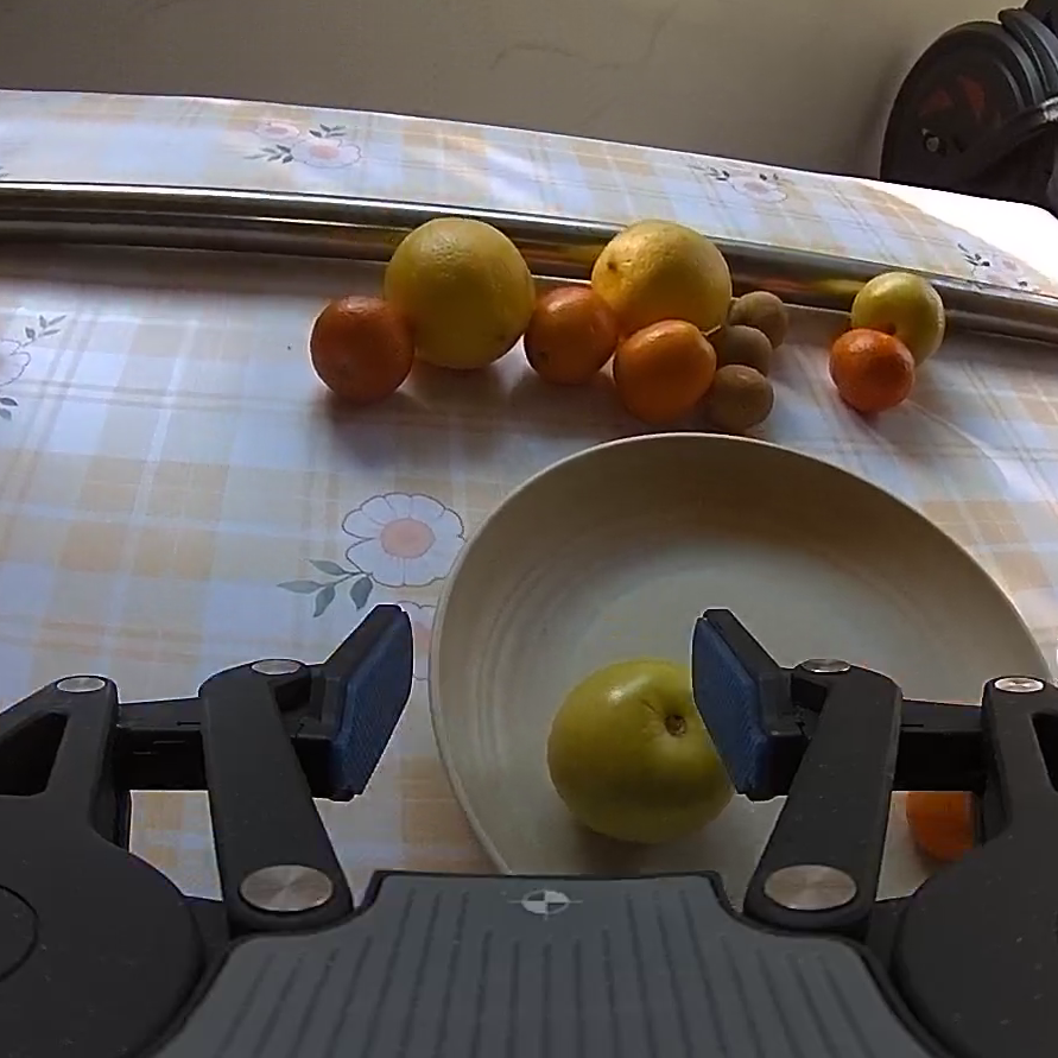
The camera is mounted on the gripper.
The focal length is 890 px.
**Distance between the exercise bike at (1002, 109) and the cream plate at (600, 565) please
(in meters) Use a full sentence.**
distance from the exercise bike at (1002, 109) to the cream plate at (600, 565) is roughly 1.242 m

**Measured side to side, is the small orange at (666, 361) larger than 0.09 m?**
No.

